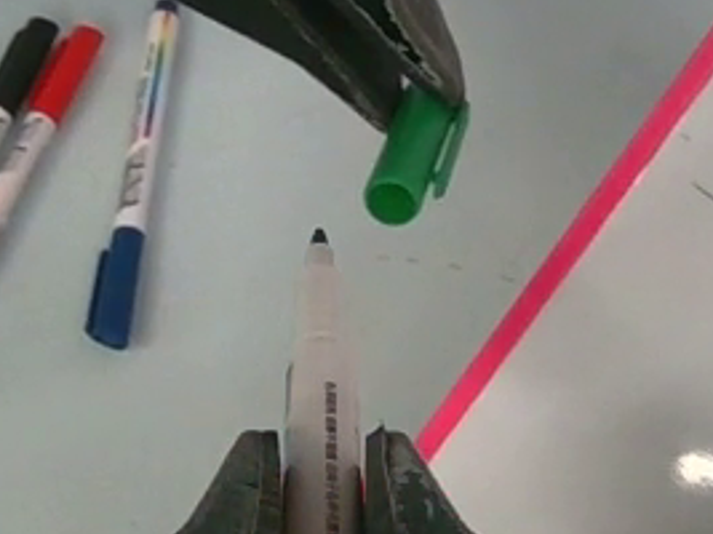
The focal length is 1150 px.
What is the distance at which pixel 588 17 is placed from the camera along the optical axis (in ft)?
1.586

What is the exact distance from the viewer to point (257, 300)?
38.2cm

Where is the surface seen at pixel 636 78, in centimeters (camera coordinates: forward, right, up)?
(47.3, 11.3, 7.6)

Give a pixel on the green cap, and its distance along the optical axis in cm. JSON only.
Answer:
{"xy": [412, 161], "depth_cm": 22.1}

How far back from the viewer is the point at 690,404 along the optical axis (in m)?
0.254

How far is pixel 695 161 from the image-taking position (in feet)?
0.805

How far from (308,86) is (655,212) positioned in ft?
0.678

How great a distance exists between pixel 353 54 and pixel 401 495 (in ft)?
0.391

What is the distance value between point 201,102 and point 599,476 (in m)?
0.219

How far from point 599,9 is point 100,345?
258 millimetres

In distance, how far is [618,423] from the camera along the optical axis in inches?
10.17

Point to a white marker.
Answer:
[313, 351]

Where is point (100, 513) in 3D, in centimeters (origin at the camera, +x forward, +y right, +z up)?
(33.6, -7.6, -7.3)

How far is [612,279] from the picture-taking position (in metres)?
0.254

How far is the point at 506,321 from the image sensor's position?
0.262 meters

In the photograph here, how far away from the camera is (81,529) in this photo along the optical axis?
1.089ft
